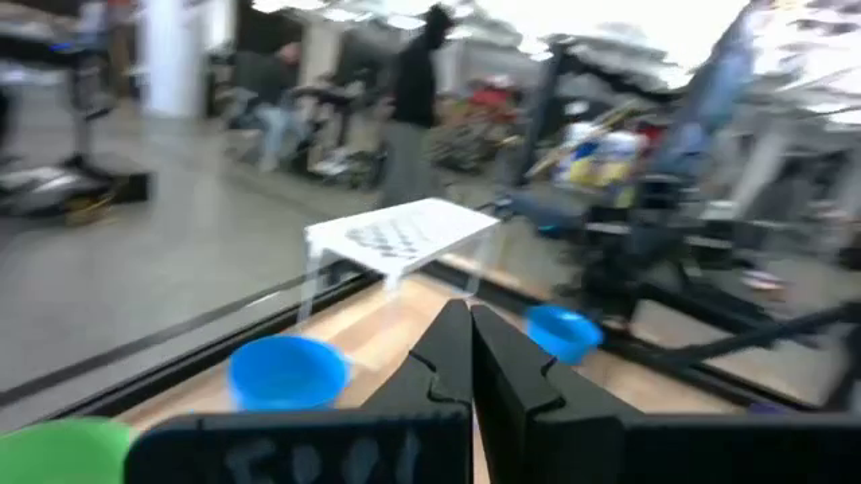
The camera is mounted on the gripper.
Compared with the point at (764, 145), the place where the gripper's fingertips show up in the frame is lower.
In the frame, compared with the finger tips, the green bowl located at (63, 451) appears lower.
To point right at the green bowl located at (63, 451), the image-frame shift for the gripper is down.
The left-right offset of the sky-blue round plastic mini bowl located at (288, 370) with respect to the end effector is 0.167 m left.
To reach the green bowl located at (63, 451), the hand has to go left.
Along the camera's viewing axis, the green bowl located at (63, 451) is 0.325 m out.
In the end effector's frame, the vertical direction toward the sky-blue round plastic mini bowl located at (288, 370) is down.
